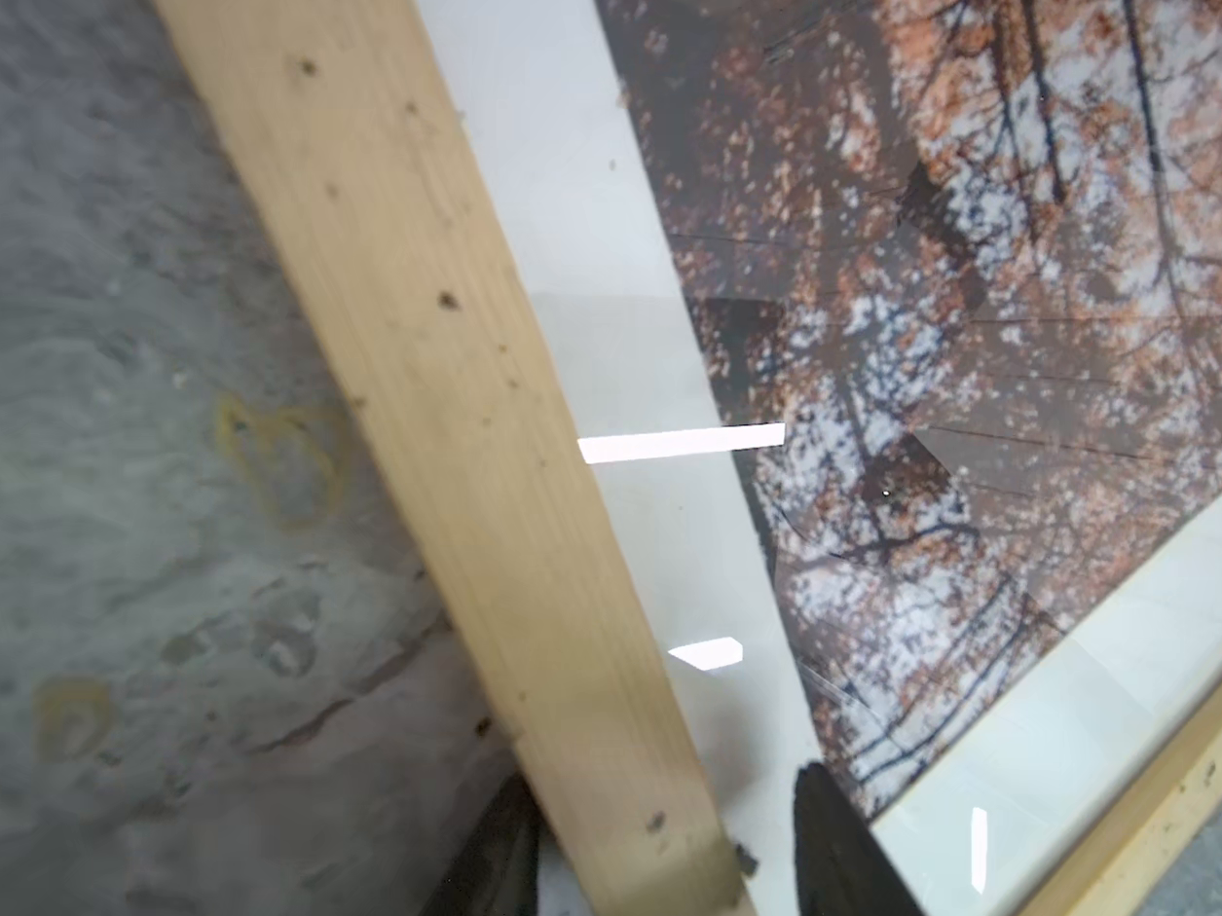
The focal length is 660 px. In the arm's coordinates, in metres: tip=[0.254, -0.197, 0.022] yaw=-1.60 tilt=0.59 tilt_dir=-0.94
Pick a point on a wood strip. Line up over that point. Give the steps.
Wood strip: at (520, 536)
Going straight down, the gripper lands at: (661, 811)
Gap right in the picture ≈ -0.020 m
Gap up in the picture ≈ 0.040 m
Picture right, in the arm's axes = (cos(yaw), sin(yaw)) = (cos(-1.60), sin(-1.60)) = (-0.029, -1.000)
Picture up, in the arm's axes = (-sin(yaw), cos(yaw)) = (1.000, -0.029)
Move = gap right * picture right + gap up * picture up = -0.020 * (-0.029, -1.000) + 0.040 * (1.000, -0.029) = (0.041, 0.019) m
Target = tip + move = (0.254, -0.197) + (0.041, 0.019) = (0.295, -0.178) m
Length of the move = sqrt(0.041^2 + 0.019^2) = 0.045 m
Already lined up (within 0.02 m)? 0.045 >= 0.02, so no
